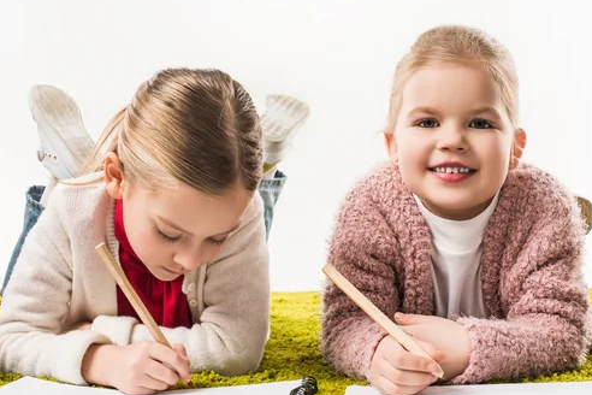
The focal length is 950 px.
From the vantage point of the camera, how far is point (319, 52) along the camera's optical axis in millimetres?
2728

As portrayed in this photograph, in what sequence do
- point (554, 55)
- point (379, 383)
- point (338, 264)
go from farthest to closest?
point (554, 55), point (338, 264), point (379, 383)

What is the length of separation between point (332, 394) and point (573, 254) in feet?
1.32

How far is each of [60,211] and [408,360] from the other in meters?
0.51

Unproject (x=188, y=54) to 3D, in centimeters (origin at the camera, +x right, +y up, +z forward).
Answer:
(-31, 41, 269)

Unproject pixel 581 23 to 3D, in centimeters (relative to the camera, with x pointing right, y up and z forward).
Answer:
(83, 50, 276)

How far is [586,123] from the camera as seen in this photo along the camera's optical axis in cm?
278

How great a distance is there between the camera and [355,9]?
271 centimetres

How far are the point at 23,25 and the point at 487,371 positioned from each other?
2027 mm

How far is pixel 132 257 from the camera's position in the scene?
1.29 m

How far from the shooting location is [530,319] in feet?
4.10

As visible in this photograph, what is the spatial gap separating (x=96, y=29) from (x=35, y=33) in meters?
0.20

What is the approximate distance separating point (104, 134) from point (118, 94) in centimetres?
148

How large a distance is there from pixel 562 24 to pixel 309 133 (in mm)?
793

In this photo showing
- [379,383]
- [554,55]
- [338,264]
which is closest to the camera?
[379,383]

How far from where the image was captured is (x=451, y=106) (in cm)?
124

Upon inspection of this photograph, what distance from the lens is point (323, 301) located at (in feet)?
4.42

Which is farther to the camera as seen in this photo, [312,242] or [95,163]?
[312,242]

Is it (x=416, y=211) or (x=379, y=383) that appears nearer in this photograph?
(x=379, y=383)

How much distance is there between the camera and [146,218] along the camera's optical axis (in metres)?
1.13

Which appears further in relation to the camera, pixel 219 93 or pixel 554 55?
pixel 554 55

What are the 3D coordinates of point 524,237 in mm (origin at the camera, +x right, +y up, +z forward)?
(315, -56, 1312)

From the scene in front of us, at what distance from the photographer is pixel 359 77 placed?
2.73m
